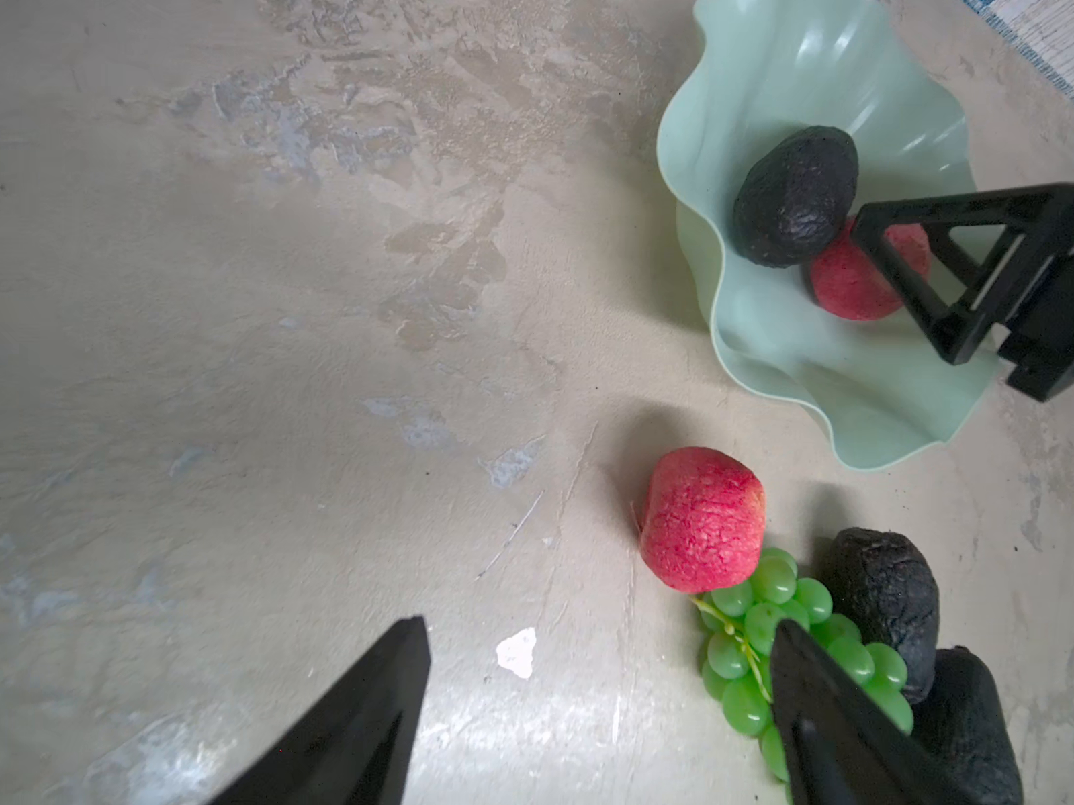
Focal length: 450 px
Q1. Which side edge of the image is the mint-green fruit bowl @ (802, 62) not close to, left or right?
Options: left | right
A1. left

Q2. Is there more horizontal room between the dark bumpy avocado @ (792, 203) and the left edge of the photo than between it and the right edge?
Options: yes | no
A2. yes

